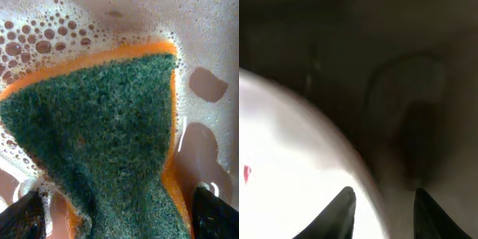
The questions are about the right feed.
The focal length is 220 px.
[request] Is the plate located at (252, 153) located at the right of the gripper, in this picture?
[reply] No
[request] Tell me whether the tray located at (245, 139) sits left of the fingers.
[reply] Yes
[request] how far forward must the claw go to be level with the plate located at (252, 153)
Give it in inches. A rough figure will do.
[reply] 1 in
